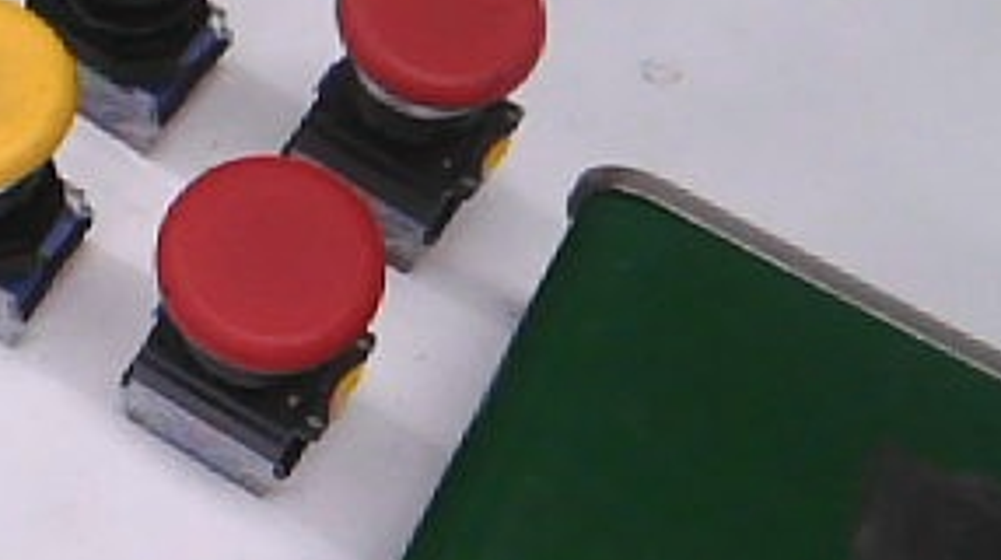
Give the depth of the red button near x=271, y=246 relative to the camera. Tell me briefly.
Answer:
Roughly 28.0 cm.
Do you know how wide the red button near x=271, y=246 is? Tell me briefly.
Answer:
Something like 3.7 cm.
